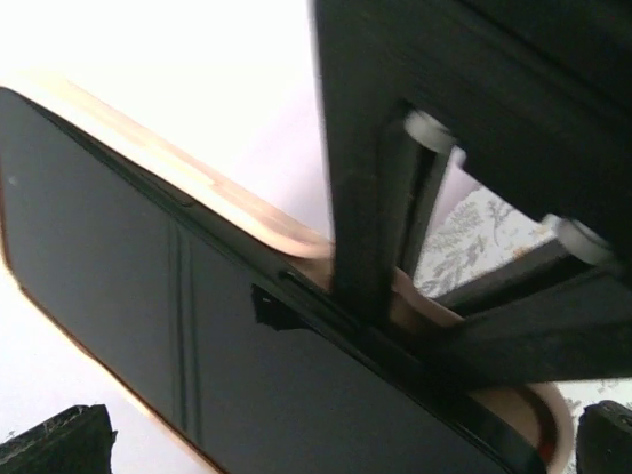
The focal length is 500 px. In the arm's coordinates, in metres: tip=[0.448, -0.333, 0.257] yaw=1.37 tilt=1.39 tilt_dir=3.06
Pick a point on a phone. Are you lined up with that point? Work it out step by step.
Phone: pixel (191, 323)
Where the gripper would land if it went straight down: (342, 431)
Error right in the picture ≈ -0.024 m
Error up in the picture ≈ 0.023 m
Picture right, in the arm's axes = (cos(yaw), sin(yaw)) = (cos(1.37), sin(1.37)) = (0.199, 0.980)
Picture up, in the arm's axes = (-sin(yaw), cos(yaw)) = (-0.980, 0.199)
Move = error right · picture right + error up · picture up = -0.024 · (0.199, 0.980) + 0.023 · (-0.980, 0.199) = (-0.027, -0.019) m
Goal = tip + move = (0.448, -0.333) + (-0.027, -0.019) = (0.421, -0.352) m
Length of the move = √((-0.027)² + (-0.019)²) = 0.033 m
Lined up (within 0.02 m)? 0.033 ≥ 0.02, so no
